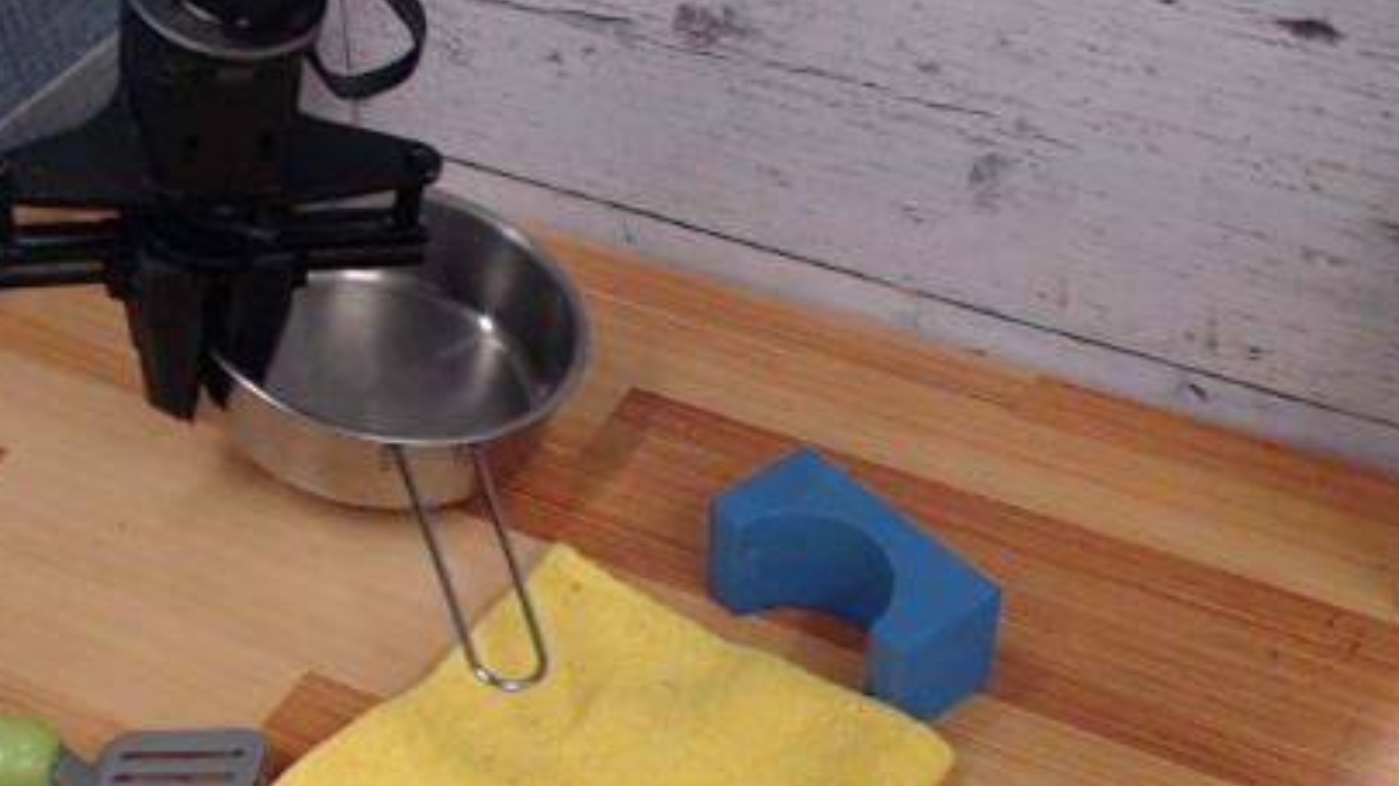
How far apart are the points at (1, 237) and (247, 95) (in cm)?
6.4
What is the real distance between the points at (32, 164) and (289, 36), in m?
0.07
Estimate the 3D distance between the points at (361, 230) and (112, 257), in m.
0.06
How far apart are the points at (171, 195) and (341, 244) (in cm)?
4.7
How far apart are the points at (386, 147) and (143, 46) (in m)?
0.06
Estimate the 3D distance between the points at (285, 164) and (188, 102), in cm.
2.8
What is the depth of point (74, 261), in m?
0.46
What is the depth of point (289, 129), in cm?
44.2
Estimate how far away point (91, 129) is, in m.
0.46
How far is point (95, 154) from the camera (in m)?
0.45
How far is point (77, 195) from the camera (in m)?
0.44
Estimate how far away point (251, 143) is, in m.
0.44
